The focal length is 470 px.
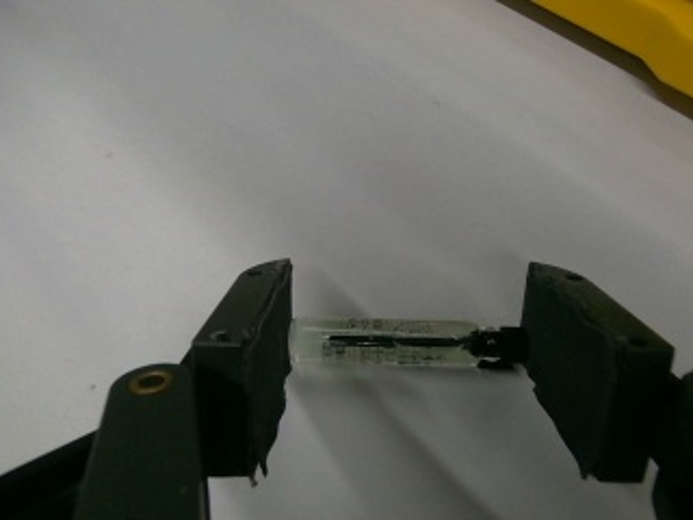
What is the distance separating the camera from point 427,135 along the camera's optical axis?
147 mm

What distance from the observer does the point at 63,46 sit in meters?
0.18

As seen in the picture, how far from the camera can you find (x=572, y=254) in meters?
0.12

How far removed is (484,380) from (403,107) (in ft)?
0.30

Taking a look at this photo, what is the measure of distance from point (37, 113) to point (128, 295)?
85 mm

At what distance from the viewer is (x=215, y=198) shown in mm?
142

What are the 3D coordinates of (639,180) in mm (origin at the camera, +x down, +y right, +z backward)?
(-23, 85, -133)

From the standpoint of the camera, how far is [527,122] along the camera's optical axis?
146 millimetres

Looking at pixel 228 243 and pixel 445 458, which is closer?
pixel 445 458

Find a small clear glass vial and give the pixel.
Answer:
(384,345)

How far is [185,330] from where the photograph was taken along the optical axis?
0.12m

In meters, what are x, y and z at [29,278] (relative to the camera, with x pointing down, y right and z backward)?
(0.005, -0.089, -0.135)

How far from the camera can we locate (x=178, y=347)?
0.12 meters

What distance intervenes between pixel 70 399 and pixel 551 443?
0.377ft

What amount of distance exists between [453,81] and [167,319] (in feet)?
0.38

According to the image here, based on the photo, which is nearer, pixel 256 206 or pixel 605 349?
pixel 605 349

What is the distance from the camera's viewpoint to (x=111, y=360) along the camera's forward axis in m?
0.12

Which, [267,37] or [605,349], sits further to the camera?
[267,37]
